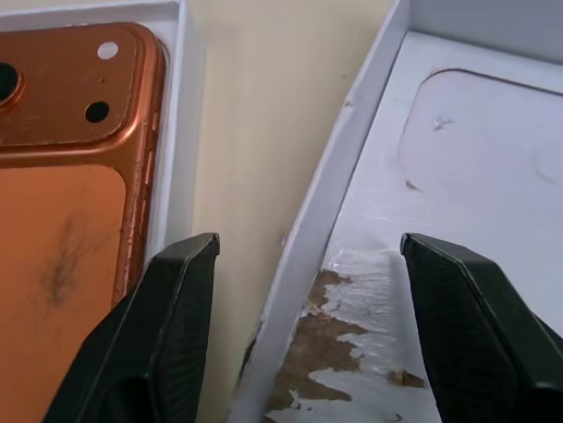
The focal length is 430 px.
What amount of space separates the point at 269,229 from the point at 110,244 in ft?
0.142

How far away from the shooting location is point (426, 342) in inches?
3.33

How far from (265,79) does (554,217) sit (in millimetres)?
95

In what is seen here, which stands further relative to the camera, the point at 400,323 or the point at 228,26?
the point at 228,26

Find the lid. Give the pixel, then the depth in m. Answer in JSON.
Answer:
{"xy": [502, 217], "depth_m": 0.114}

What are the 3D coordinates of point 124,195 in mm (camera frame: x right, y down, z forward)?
(-41, -4, 113)

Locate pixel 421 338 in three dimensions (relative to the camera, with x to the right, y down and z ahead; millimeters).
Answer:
(29, 26, 87)

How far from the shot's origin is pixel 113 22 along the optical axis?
0.147 metres

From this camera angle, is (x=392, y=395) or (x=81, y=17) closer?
(x=392, y=395)

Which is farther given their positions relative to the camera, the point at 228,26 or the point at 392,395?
the point at 228,26

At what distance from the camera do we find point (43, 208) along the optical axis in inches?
4.56

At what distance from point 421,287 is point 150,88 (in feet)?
0.300

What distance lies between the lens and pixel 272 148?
13.5 centimetres

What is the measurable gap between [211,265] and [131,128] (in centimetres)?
5.1

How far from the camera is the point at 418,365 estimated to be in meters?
0.100

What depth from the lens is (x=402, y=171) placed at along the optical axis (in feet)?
0.397

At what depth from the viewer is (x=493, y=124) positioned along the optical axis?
0.125 metres

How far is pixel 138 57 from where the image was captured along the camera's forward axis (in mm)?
128
